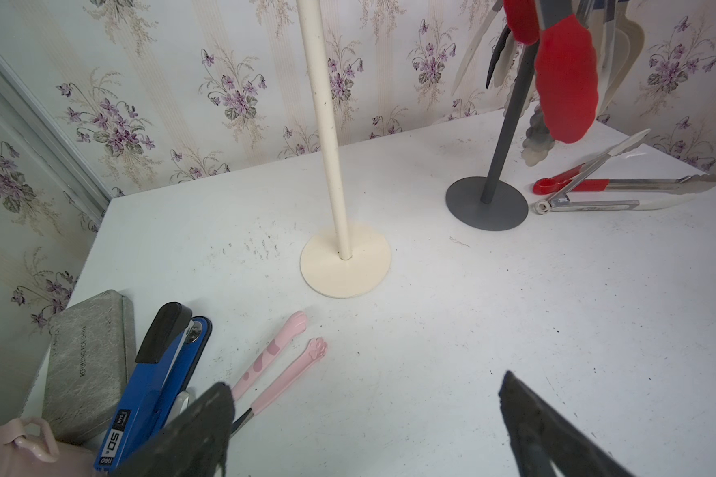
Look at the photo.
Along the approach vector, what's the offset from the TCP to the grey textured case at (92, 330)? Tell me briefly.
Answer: Still 18.2 centimetres.
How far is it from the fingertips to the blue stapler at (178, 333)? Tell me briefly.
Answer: 30.8 centimetres in a straight line.
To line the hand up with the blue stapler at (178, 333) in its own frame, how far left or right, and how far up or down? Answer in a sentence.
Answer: Move the gripper 21.4 centimetres to the left and 14.1 centimetres down.
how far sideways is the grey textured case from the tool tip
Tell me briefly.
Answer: 32.7 centimetres to the left or so.
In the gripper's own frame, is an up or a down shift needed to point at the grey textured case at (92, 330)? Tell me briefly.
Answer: It's down in the gripper's frame.
